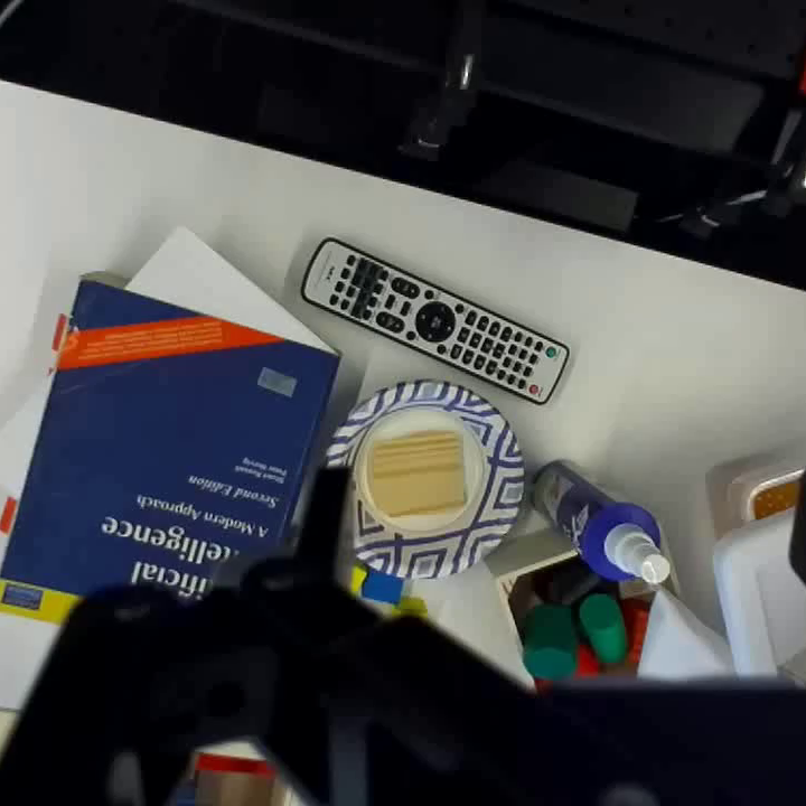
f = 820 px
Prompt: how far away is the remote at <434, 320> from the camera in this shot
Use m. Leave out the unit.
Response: 0.606

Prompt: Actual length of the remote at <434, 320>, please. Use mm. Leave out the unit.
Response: 206

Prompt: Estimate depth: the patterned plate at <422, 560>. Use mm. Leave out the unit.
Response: 627

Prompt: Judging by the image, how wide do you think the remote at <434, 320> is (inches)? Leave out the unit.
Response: 1.9

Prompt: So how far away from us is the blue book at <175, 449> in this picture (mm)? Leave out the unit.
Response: 568

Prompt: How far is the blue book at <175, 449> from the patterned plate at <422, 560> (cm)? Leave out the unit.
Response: 20.1

